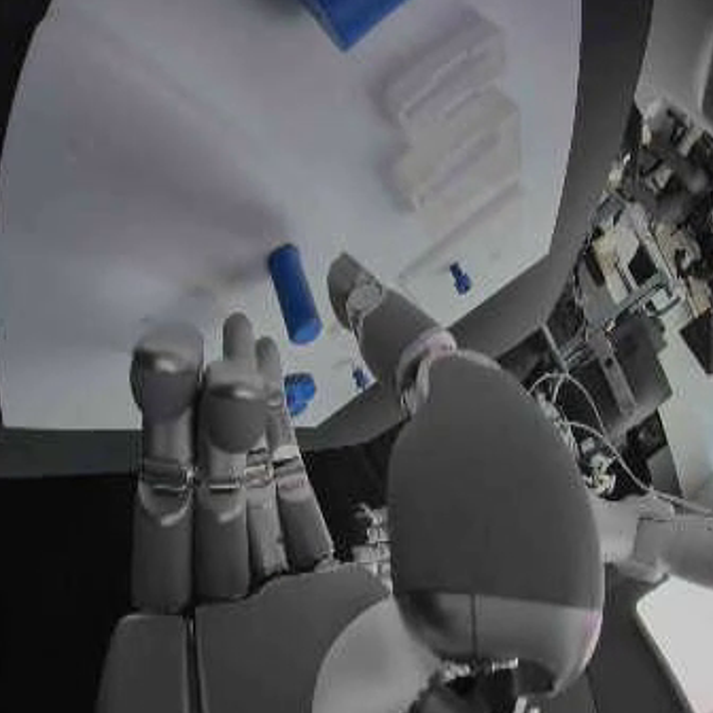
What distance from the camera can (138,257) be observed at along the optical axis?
104 millimetres

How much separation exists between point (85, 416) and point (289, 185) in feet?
0.646

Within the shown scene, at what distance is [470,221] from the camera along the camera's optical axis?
195 millimetres

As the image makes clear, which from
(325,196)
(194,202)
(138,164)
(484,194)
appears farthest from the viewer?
(484,194)

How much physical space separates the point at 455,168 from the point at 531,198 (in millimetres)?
104

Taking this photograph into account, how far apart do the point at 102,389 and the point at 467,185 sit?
0.260 m

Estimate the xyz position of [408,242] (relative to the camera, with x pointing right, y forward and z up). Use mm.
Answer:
(36, 191, 63)

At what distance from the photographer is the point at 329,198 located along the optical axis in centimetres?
13.5

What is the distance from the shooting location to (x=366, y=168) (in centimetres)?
13.1

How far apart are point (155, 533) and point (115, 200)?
0.322ft

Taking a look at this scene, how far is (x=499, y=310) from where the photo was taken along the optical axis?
0.406 meters

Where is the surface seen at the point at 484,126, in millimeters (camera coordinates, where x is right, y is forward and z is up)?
(71, 133, 103)

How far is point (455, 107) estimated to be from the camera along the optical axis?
118mm

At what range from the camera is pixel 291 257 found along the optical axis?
130mm

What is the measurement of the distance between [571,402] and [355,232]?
144.1 centimetres

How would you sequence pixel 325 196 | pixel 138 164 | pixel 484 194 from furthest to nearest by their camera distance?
pixel 484 194 > pixel 325 196 > pixel 138 164

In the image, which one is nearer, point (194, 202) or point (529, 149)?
point (194, 202)

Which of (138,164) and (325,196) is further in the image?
(325,196)

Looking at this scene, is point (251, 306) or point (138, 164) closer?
point (138, 164)

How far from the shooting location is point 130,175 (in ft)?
0.257

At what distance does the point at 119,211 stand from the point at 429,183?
15.4cm

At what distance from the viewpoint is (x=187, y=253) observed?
0.118 m

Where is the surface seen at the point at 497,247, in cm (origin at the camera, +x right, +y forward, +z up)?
(12.8, 23.9, 8.2)
